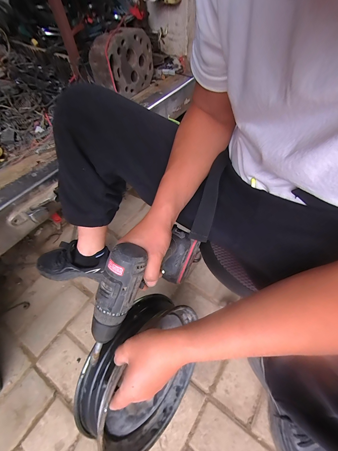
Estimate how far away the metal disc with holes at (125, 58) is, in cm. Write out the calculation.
Opposite edges: (125, 26), (125, 97)
Actual span ≈ 23.0 cm
Span in the image = 97 - 26 = 71 px
Focal length ≈ 210 px
Distance = focal length · actual span / span in the image = 210 · 23.0 / 71 = 68.0 cm
